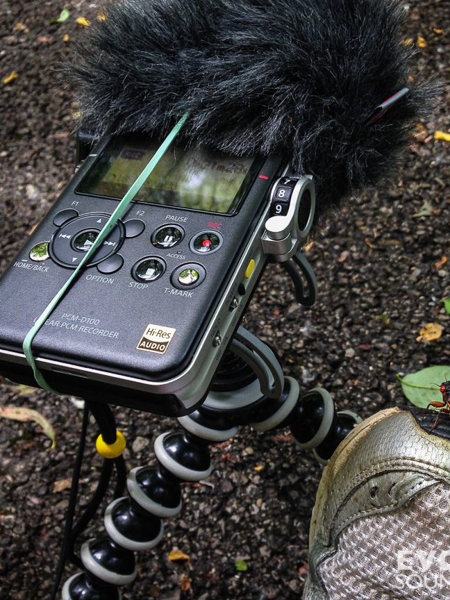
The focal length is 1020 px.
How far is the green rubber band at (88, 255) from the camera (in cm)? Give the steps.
Edges: (182, 115), (51, 394)
True span ≈ 9.3 cm
Span in the image = √((182 − 51)² + (394 − 115)²) = 308 px
Distance from the camera = focal length × true span / span in the image = 1020 × 9.3 / 308 = 30.8 cm
